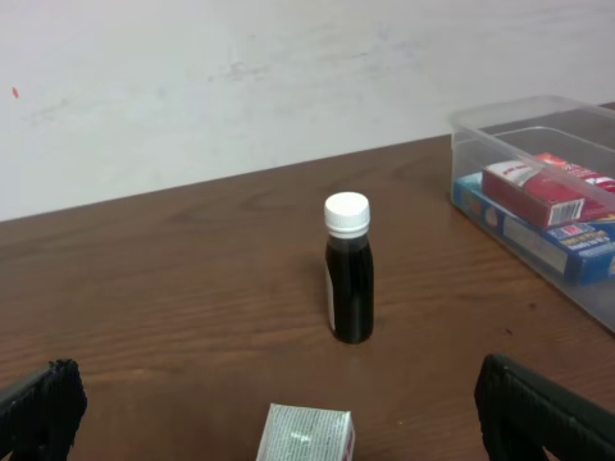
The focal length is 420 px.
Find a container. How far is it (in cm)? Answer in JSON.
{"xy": [606, 256], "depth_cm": 28.4}
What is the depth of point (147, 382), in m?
0.315
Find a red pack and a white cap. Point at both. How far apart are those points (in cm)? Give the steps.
Red pack: pixel (518, 186), depth ≈ 35.8 cm
White cap: pixel (347, 204), depth ≈ 27.8 cm
Difference in the image plane ≈ 16.5 cm
Depth difference = 35.8 − 27.8 = 8.0 cm
Straight-line distance = √(difference in the image plane² + depth difference²) = √(16.5² + 8.0²) = 18.3 cm
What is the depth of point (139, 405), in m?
0.299
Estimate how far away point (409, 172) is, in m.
0.555
